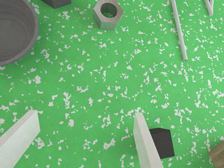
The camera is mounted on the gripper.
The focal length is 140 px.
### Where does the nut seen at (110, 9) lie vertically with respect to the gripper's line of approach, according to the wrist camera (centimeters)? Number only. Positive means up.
9.6

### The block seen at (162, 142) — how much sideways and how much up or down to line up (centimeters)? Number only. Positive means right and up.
7.1, -3.6

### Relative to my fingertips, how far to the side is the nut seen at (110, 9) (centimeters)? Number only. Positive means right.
1.8

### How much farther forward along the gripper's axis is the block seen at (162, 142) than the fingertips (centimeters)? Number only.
1.7

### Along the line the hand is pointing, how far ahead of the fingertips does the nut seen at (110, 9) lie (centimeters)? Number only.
10.6

